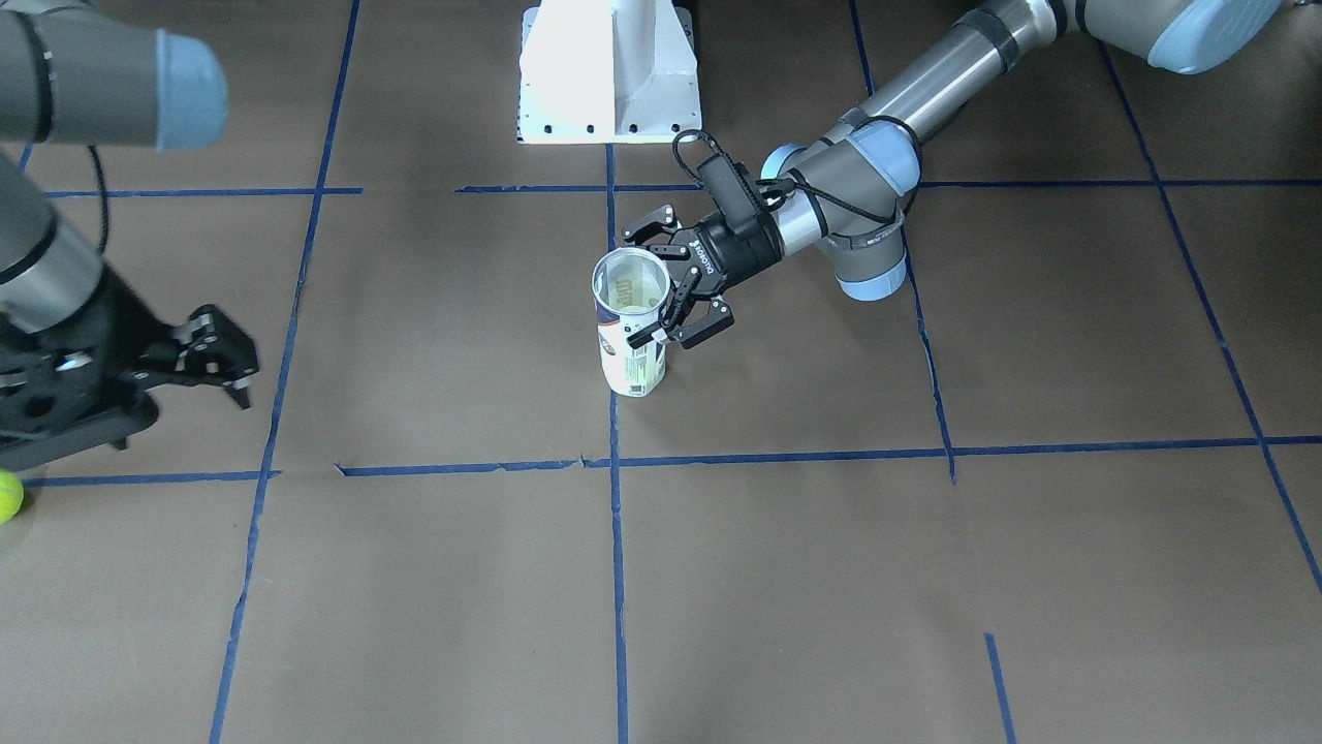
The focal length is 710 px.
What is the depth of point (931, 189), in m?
1.02
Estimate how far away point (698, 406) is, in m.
0.87
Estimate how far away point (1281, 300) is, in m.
0.97
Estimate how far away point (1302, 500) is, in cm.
85.0
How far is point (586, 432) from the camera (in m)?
0.85
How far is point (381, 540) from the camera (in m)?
0.79
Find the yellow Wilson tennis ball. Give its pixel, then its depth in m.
(626, 288), 0.759 m
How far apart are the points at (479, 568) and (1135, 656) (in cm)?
71.8
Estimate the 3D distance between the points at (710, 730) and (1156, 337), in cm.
75.5
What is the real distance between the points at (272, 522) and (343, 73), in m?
0.67
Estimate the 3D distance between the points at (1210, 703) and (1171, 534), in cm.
17.8
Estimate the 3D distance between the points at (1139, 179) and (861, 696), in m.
0.85
